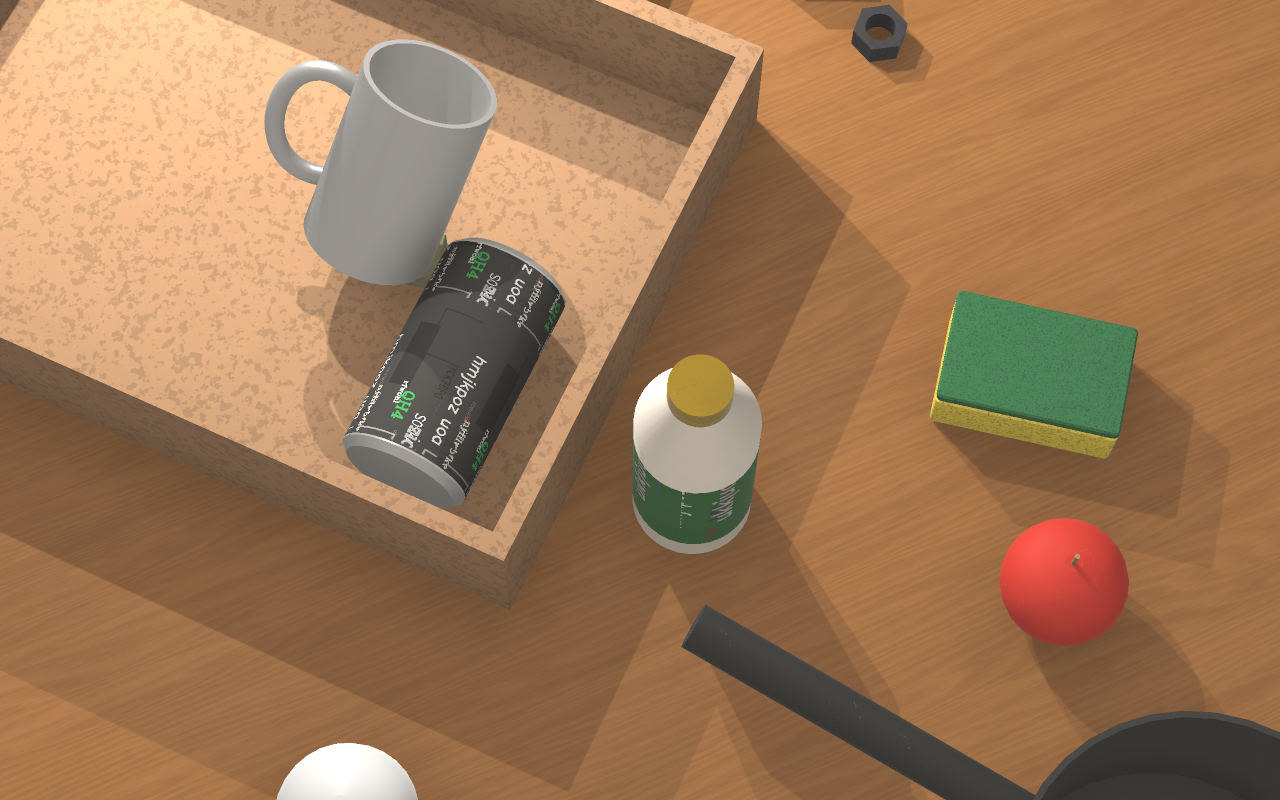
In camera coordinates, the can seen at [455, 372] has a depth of 1.22 m.
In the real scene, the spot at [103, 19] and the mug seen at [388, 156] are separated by 0.25 m, point to point.
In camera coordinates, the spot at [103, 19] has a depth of 1.36 m.
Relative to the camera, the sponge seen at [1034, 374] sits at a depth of 1.26 m.
